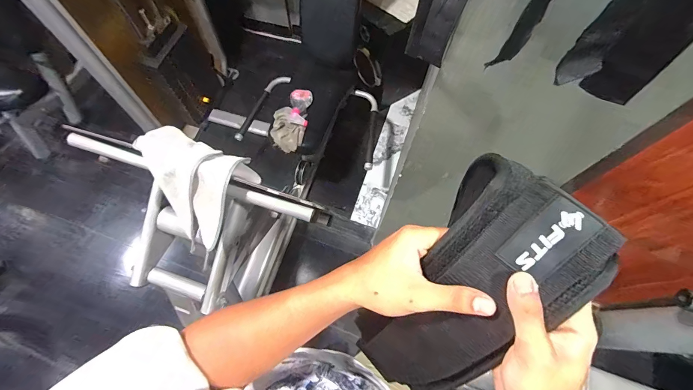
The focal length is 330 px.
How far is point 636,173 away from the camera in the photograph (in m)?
0.720

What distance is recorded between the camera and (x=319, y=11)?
54.87 inches

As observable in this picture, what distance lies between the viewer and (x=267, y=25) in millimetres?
2133

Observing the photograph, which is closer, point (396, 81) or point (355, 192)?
point (355, 192)

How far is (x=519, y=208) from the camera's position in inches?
10.50

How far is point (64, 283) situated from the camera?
68.09 inches

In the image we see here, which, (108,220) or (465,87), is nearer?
(465,87)

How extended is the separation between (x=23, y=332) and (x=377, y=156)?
208.9cm

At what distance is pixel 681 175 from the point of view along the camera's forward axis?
2.205 ft

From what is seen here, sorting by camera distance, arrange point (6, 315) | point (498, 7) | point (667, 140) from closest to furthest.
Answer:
point (498, 7)
point (667, 140)
point (6, 315)

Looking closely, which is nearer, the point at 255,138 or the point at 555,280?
the point at 555,280

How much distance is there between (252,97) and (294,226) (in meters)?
1.209

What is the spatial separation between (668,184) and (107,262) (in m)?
2.316

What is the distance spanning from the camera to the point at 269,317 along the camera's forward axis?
0.343 meters

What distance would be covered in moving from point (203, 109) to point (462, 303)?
198.2 cm

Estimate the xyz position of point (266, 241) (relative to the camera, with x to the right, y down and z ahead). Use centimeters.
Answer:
(-34.0, 19.7, 137.4)

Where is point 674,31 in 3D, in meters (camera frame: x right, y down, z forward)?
(0.277, -0.139, 0.292)

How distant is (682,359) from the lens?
4.507 feet

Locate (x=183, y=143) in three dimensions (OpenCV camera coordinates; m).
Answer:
(-0.319, -0.100, 0.621)

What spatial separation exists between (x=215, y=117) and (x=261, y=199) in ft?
5.117

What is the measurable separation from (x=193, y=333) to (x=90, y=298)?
190.5 cm

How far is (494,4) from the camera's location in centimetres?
40.9

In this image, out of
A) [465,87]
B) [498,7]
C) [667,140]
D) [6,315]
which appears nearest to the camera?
[498,7]
